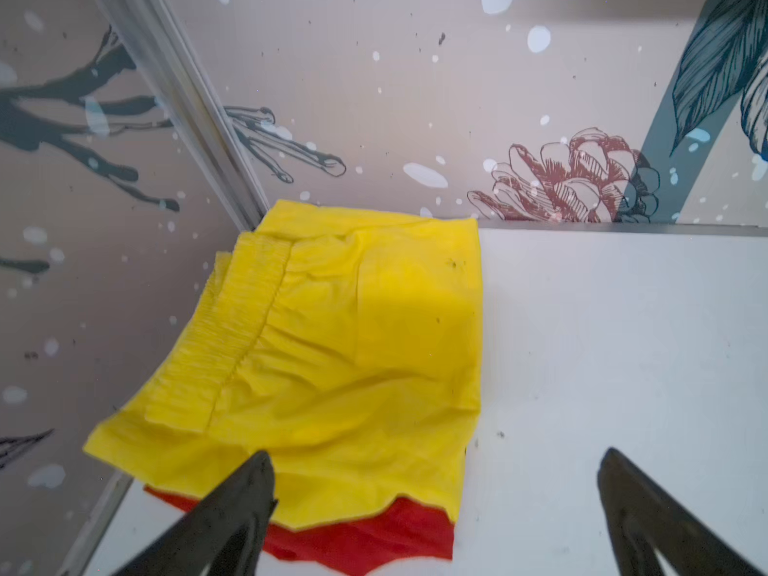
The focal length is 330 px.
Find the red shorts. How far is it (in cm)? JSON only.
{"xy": [373, 540], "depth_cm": 24.4}
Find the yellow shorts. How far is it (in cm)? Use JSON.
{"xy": [347, 346], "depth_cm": 32.6}
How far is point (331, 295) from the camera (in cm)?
33.6
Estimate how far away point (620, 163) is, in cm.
43.4
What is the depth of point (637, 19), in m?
0.33
